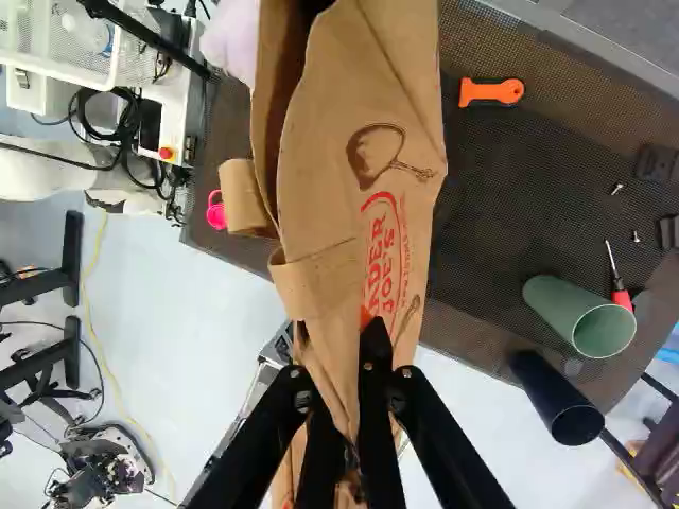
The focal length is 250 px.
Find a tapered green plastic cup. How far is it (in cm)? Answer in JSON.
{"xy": [595, 326], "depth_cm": 41.9}
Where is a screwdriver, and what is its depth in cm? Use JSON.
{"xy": [616, 292], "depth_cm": 49.8}
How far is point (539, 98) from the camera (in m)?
0.437
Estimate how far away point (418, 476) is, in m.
1.541
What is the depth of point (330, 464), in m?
0.087
